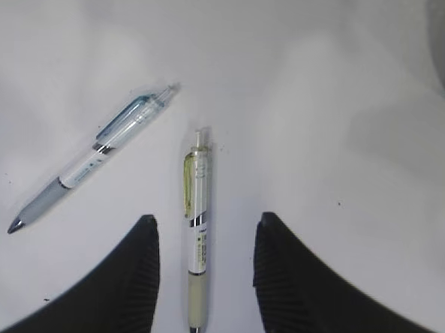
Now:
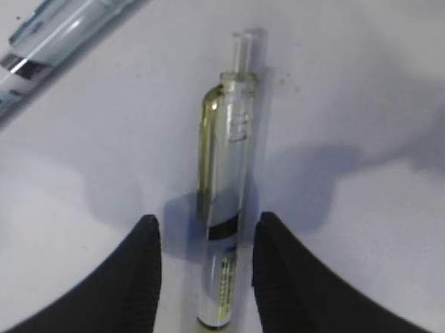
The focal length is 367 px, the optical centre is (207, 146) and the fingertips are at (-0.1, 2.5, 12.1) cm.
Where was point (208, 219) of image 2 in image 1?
[189, 216]
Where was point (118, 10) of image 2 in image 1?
[144, 123]
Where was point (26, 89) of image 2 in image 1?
[104, 158]
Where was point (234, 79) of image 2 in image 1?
[197, 149]
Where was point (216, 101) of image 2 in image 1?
[190, 160]
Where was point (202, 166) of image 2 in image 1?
[186, 190]
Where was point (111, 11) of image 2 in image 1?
[141, 124]
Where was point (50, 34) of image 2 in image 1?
[115, 134]
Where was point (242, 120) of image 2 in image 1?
[202, 168]
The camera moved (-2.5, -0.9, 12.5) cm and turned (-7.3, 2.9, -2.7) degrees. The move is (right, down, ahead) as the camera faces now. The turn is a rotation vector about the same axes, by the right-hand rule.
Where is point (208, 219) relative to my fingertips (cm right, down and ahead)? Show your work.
In image 1: (189, 216)
Lens distortion: small
Corrected for the turn = (189, 216) rotated by (7.3, -2.9, 2.7) degrees = (169, 167)
Disparity in y = 167 − 219 = -52 px
Pixels from centre = 167 − 146 = 21 px
Depth = (focal length × move down − pixels from centre × move ahead) / disparity = (367 × (-0.9) − 21 × 12.5) / (-52) = (-330.3 − 262.5) / (-52) = -592.8 / (-52) = 11.4 cm
Right of the camera = (x − centre x) × depth / focal length = (208 − 207) × 11.4 / 367 = 0.0 cm
Down from the camera = (y − centre y) × depth / focal length = (219 − 146) × 11.4 / 367 = 2.3 cm
From the fingertips = (right, down, depth) − fingertips = (0.0, 2.3, 11.4) − (-0.1, 2.5, 12.1) = (0.1, -0.2, -0.7) cm
If I closed now, would that point be between the fingertips? yes
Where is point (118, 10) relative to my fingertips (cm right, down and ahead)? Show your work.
In image 1: (144, 123)
Lens distortion: small
Corrected for the turn = (144, 123) rotated by (7.3, -2.9, 2.7) degrees = (126, 71)
Disparity in y = 71 − 10 = 61 px
Pixels from centre = 71 − 146 = -75 px
Depth = (focal length × move down − pixels from centre × move ahead) / disparity = (367 × (-0.9) − (-75) × 12.5) / 61 = (-330.3 − (-937.5)) / 61 = 607.2 / 61 = 10.0 cm
Right of the camera = (x − centre x) × depth / focal length = (118 − 207) × 10.0 / 367 = -2.4 cm
Down from the camera = (y − centre y) × depth / focal length = (10 − 146) × 10.0 / 367 = -3.7 cm
From the fingertips = (right, down, depth) − fingertips = (-2.4, -3.7, 10.0) − (-0.1, 2.5, 12.1) = (-2.3, -6.2, -2.1) cm
If I closed now, would that point be between the fingertips? no
